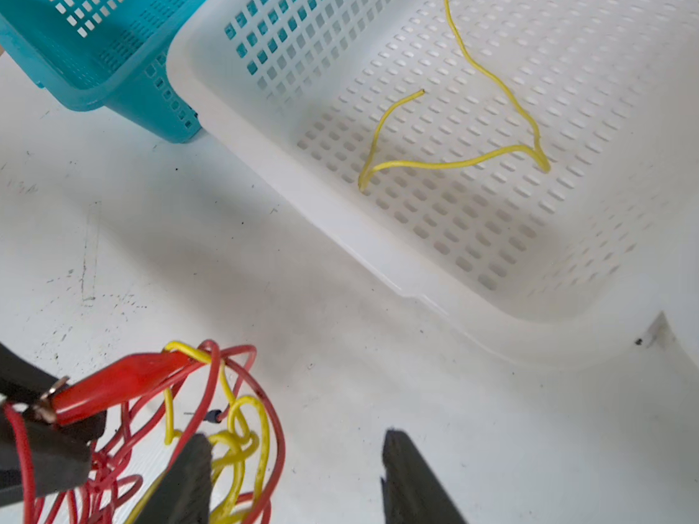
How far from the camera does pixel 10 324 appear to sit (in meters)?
0.311

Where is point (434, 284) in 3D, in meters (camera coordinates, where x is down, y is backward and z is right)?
(0.007, -0.163, 0.030)

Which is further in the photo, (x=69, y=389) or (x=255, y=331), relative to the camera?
(x=255, y=331)

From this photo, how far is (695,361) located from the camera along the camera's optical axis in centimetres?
14.0

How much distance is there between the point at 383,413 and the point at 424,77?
22.0cm

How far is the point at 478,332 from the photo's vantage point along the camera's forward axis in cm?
15.7

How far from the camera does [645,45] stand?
0.287m

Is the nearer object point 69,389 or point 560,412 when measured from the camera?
point 69,389

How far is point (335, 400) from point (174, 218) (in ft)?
0.584

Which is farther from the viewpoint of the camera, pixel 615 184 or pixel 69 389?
pixel 615 184

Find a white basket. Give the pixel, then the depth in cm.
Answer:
[284, 18], 26.7 cm

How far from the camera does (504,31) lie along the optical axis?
309 mm

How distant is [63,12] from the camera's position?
364mm

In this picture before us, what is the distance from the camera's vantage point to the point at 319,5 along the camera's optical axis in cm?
28.1

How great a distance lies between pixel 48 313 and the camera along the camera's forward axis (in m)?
0.308

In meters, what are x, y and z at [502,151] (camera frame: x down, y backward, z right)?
(-0.068, -0.279, 0.096)

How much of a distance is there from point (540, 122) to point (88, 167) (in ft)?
1.206

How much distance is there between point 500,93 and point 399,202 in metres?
0.102
